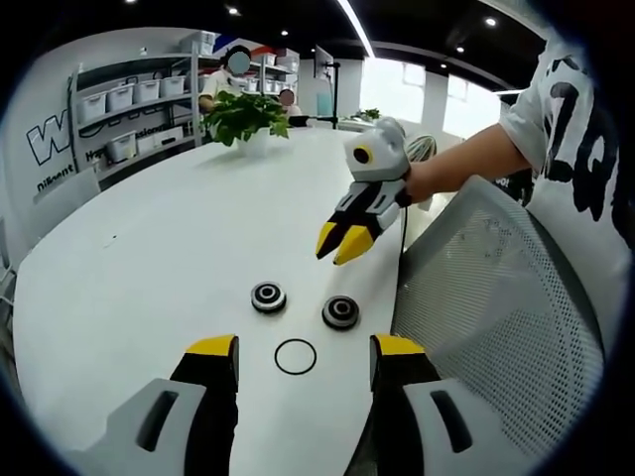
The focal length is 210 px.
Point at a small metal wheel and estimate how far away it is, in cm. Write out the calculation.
Pixel: (340, 311)
Edges: (321, 312), (358, 312)
Size in pixels = 358 − 321 = 37 px
Physical size ≈ 4.3 cm
Depth = focal length × physical size ÷ size in pixels = 210 × 4.3 ÷ 37 = 24.4 cm
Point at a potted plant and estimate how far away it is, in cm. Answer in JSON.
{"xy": [245, 118], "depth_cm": 68.5}
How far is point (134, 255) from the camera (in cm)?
29.9
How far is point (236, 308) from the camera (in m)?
0.241
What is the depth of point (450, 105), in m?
3.482
